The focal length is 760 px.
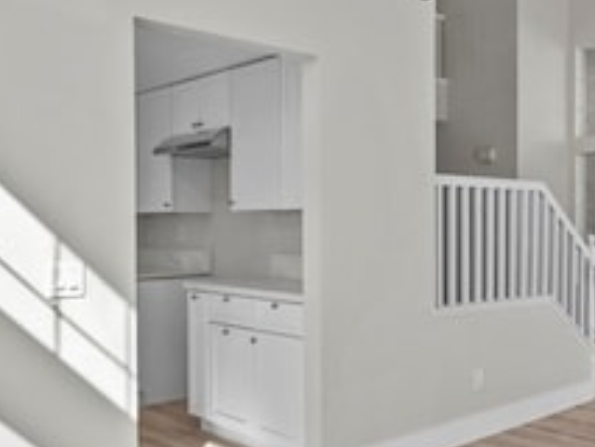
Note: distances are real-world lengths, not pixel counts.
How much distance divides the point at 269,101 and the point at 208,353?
148 cm

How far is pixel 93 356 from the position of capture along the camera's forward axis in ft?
9.18

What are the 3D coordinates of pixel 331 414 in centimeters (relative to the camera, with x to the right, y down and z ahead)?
(17, 88, 351)

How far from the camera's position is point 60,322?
2721 mm

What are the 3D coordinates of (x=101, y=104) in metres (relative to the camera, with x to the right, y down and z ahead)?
(-0.67, -0.42, 2.82)

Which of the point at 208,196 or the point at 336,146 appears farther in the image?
the point at 208,196

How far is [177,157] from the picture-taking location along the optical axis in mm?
5667

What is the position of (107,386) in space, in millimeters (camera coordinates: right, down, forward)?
(-653, 582, 2832)

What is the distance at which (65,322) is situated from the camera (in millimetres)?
2733

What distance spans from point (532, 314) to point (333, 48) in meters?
2.08

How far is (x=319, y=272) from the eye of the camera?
3.49 meters

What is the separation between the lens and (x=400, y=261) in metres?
3.80

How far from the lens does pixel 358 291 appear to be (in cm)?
362

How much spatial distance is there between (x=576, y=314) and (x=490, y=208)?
119cm

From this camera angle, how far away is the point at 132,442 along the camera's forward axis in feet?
9.51

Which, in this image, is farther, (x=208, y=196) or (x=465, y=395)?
(x=208, y=196)

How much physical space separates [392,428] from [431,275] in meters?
0.80

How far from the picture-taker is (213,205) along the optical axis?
574cm

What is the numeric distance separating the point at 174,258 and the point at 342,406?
265 cm

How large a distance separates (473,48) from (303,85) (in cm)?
501
